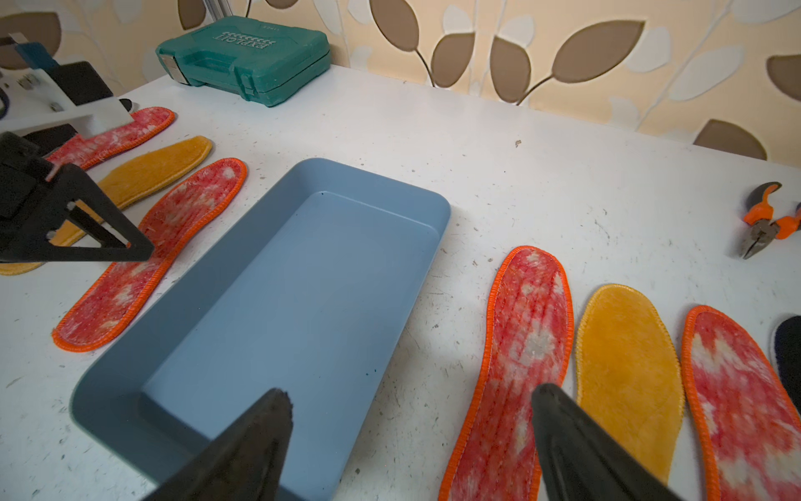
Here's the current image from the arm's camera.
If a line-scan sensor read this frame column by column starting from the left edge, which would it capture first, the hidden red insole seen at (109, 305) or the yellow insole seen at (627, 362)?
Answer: the hidden red insole
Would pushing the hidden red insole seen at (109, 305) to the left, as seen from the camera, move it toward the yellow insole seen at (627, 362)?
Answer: no
